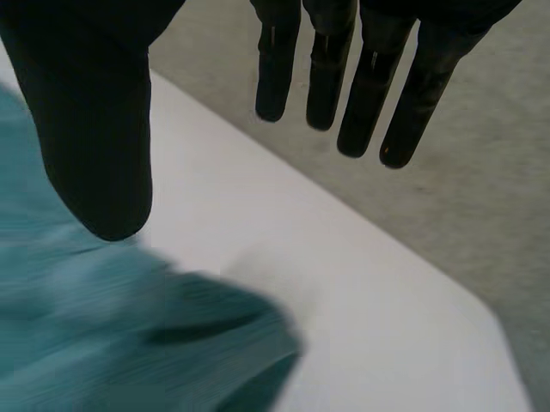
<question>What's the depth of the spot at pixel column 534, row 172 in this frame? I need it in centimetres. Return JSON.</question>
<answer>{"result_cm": 54.9}</answer>
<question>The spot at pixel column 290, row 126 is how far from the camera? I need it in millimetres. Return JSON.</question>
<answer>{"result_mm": 675}</answer>
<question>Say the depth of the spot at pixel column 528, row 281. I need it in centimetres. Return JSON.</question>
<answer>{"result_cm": 59.7}</answer>
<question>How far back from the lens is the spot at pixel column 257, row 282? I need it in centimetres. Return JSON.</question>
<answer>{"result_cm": 44.1}</answer>
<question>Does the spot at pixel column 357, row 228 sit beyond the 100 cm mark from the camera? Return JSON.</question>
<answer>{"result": false}</answer>
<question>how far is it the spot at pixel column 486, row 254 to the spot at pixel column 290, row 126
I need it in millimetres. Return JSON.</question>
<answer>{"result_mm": 435}</answer>
